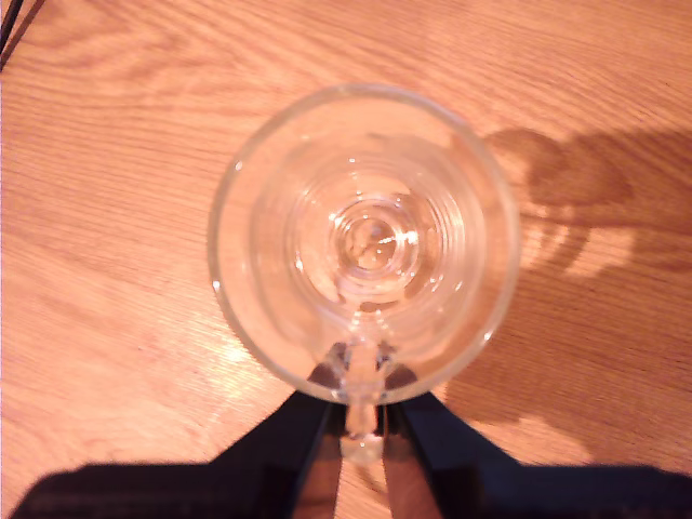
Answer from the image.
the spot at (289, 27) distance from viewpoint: 22.9 cm
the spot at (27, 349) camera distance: 23.8 cm
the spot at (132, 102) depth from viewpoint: 23.7 cm
